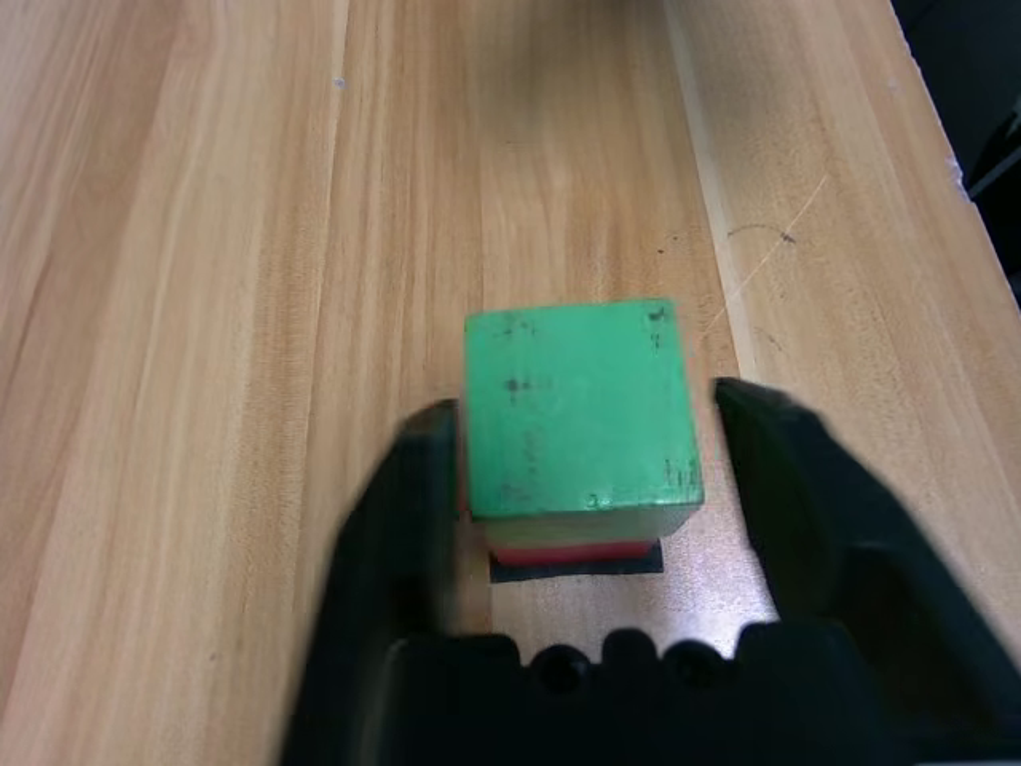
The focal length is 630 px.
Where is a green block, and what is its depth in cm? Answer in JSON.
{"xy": [578, 409], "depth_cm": 12.0}
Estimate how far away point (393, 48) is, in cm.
26.9
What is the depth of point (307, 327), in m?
0.220
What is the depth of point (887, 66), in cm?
24.8
